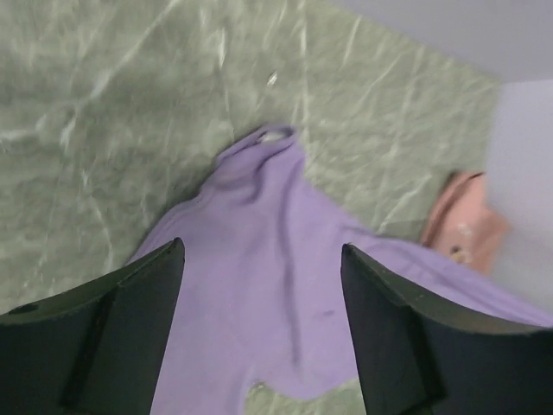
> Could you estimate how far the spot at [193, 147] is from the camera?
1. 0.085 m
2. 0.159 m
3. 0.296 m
3
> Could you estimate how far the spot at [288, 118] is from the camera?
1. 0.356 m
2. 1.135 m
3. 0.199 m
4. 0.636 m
1
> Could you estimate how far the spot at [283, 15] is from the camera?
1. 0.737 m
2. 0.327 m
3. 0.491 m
2
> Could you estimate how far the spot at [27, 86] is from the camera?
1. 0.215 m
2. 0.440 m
1
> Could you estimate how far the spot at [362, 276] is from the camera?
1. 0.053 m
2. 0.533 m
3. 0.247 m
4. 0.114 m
4
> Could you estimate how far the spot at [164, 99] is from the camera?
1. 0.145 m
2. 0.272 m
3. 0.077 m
2
